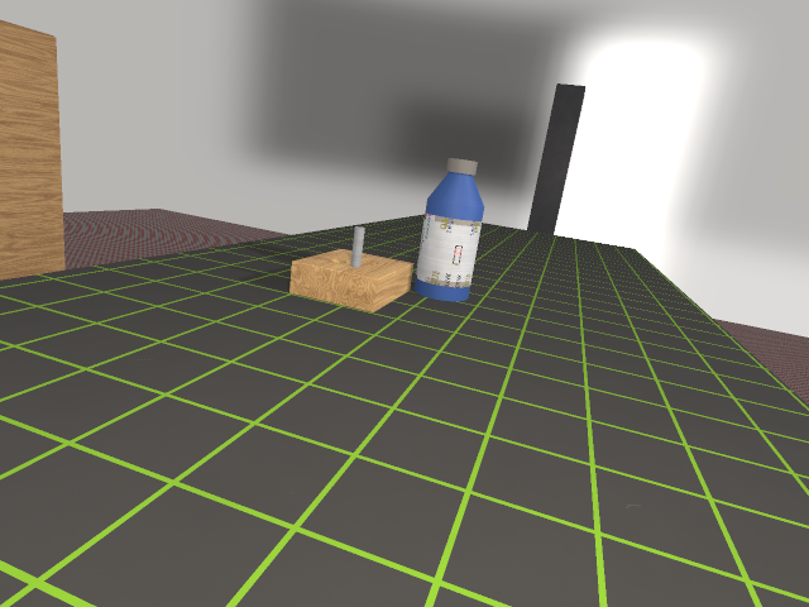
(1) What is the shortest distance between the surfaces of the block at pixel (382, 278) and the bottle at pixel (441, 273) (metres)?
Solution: 0.005 meters
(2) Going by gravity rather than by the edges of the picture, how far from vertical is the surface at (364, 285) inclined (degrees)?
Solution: 1°
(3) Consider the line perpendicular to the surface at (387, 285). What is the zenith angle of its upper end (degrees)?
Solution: 90°
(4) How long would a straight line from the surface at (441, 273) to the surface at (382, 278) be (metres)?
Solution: 0.087 meters
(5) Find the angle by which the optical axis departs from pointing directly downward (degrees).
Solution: 75°
